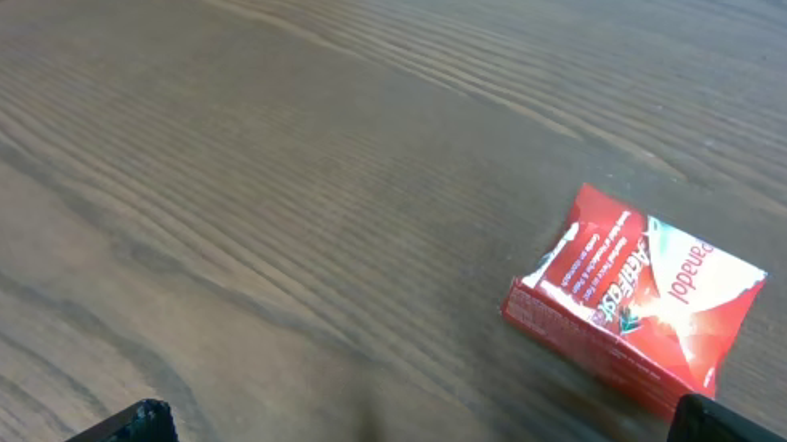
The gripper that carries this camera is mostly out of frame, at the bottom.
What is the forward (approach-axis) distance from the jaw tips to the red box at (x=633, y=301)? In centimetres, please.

10.0 cm

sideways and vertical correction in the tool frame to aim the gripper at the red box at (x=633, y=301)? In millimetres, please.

right by 87 mm and down by 38 mm

